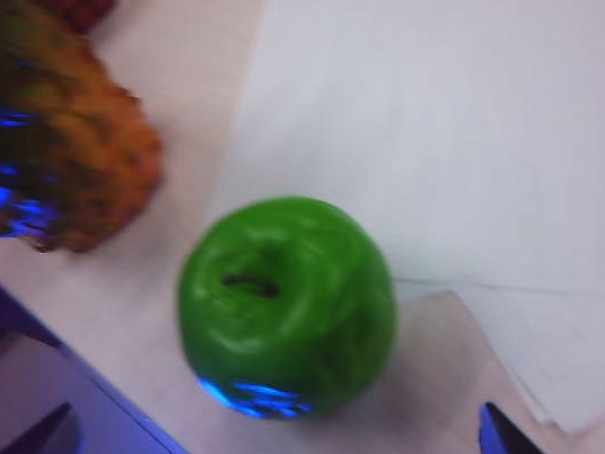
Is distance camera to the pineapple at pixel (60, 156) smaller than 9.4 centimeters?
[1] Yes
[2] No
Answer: [2] No
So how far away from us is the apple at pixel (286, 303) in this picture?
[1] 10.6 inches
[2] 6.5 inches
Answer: [2] 6.5 inches
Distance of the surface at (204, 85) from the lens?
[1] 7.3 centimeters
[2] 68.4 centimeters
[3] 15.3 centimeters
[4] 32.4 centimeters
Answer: [4] 32.4 centimeters
